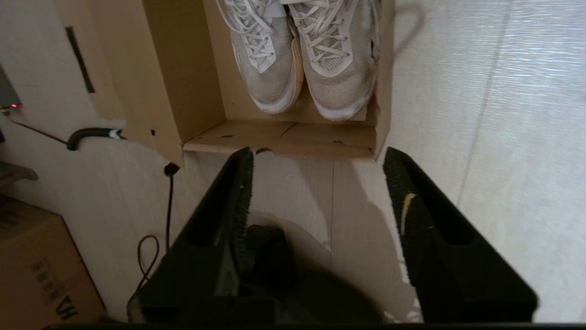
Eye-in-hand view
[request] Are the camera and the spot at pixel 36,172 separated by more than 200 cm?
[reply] no
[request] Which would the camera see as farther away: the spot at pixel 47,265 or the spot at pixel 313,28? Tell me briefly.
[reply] The spot at pixel 47,265 is farther.
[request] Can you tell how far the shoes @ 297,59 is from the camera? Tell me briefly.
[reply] That's 43.5 cm.
